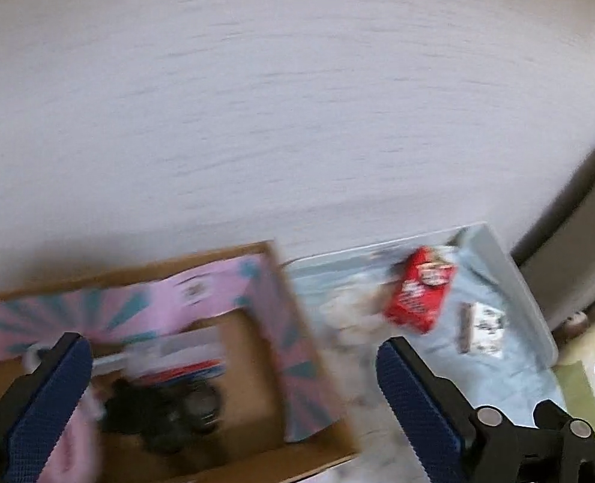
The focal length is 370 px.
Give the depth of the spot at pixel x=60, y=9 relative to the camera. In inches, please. 5 inches
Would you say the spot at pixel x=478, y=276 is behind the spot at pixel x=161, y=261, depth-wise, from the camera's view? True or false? true
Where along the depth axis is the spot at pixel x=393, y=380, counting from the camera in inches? 4 inches
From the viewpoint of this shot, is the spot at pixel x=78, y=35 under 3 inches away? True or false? false
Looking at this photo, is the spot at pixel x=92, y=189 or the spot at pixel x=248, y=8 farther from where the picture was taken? the spot at pixel x=92, y=189
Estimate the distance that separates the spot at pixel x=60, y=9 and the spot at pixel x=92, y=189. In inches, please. 5 inches
